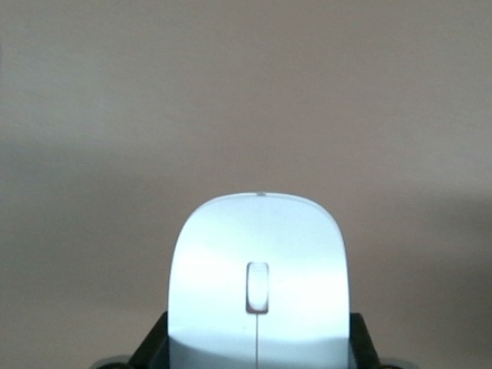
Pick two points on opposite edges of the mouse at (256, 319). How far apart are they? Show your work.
Actual size ≈ 5.9 cm
Edges: (168, 319), (347, 319)
Apparent size = 347 − 168 = 179 px
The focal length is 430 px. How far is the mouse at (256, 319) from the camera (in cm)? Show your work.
Distance from the camera = focal length × actual size ÷ apparent size = 430 × 5.9 ÷ 179 = 14.2 cm
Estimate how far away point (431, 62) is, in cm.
37.3
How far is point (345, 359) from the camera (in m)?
0.142
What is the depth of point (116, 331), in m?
0.390
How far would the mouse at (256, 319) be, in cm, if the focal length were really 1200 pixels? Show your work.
Distance from the camera = focal length × actual size ÷ apparent size = 1200 × 5.9 ÷ 179 = 39.6 cm
